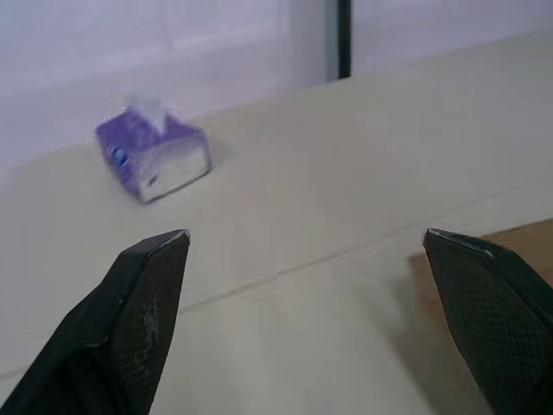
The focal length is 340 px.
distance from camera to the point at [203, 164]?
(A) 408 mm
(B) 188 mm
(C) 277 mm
(A)
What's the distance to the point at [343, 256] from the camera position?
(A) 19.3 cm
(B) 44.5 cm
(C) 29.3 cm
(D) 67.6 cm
(C)
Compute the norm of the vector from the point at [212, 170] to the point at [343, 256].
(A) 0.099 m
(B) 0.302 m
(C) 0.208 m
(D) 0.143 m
(C)
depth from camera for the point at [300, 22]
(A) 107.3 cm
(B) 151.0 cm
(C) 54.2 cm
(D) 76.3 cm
(D)
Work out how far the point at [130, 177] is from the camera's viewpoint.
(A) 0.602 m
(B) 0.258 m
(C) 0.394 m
(C)
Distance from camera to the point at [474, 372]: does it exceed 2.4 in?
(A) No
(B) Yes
(B)
